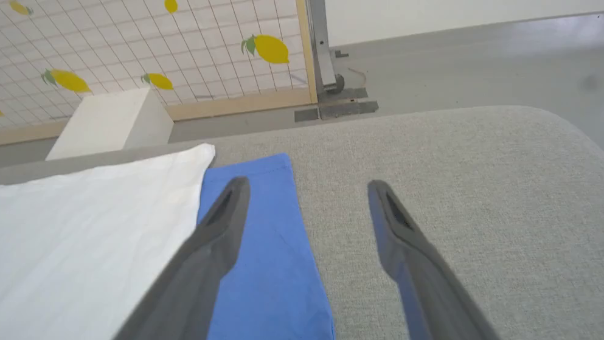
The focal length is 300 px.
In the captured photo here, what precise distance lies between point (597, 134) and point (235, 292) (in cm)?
96.0

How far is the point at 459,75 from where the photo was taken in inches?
36.62

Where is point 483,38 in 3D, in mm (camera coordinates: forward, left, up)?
(1023, -633, 457)

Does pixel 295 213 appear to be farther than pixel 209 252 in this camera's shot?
Yes

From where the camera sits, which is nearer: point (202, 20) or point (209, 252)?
point (209, 252)

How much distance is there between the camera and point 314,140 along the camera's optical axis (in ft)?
1.166

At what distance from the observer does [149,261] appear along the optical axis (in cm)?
27.3

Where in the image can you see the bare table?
(487, 184)

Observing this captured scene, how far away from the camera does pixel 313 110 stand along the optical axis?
2.988 ft

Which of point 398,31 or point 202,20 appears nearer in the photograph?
point 202,20

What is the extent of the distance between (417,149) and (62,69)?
960mm

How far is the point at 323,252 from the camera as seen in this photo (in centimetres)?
25.8

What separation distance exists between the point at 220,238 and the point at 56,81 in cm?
105.8

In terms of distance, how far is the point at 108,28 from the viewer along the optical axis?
2.339ft

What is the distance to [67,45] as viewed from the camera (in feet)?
2.439

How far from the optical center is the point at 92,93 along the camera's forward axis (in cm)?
87.0

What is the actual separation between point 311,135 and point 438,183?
149 mm

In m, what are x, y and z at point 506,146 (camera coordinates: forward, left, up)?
(0.317, -0.217, 0.024)
